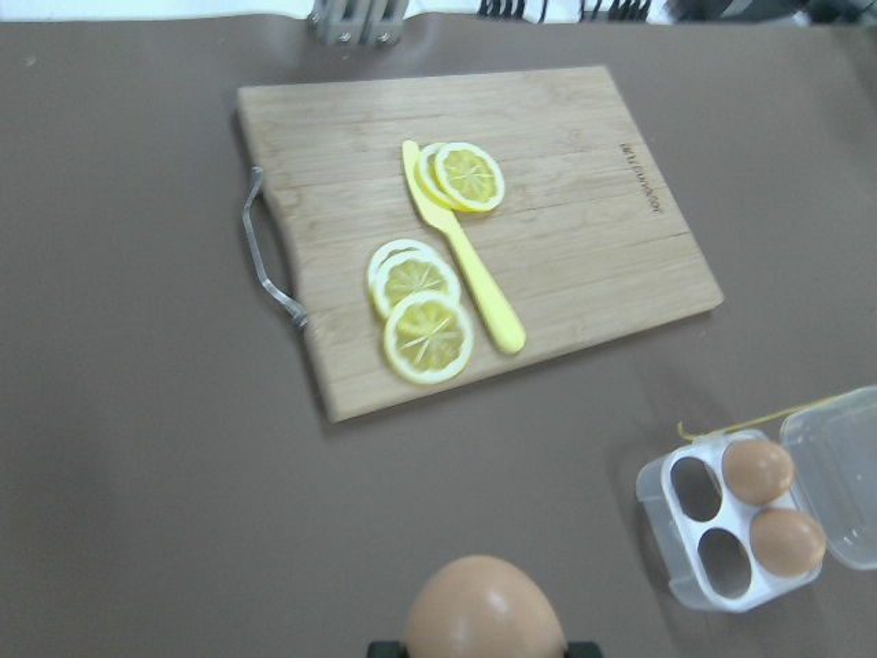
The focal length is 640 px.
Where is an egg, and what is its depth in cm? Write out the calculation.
Position in the image: (480, 609)
Opposite edges: (413, 606), (551, 606)
Span in pixels = 551 - 413 = 138 px
True span ~ 3.5 cm
Distance = focal length * true span / span in pixels = 640 * 3.5 / 138 = 16.2 cm
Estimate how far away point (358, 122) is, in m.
0.460
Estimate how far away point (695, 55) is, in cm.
65.7
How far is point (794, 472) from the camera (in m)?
0.426
